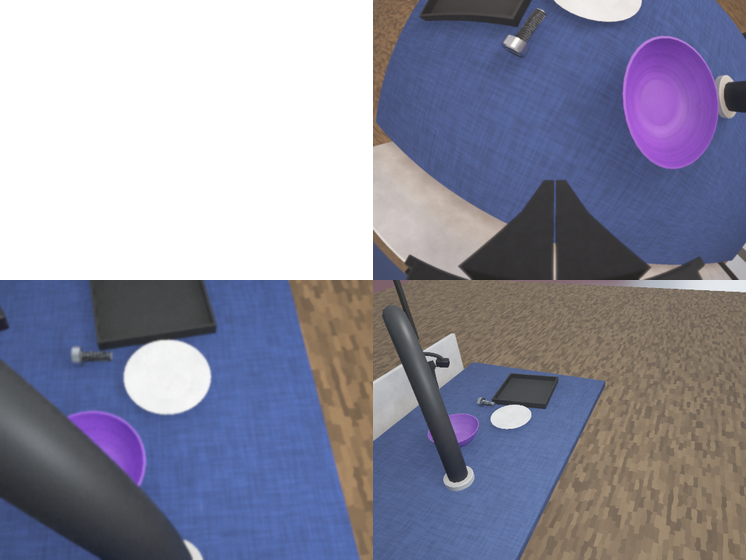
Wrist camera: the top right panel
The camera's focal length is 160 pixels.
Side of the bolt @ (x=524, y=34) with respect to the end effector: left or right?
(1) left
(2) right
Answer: (1)
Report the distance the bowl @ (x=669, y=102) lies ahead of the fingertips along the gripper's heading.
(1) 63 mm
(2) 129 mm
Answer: (2)
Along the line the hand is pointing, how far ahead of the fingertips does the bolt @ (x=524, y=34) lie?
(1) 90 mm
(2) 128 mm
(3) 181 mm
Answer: (2)
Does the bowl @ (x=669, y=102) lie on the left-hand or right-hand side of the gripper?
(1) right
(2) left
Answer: (1)
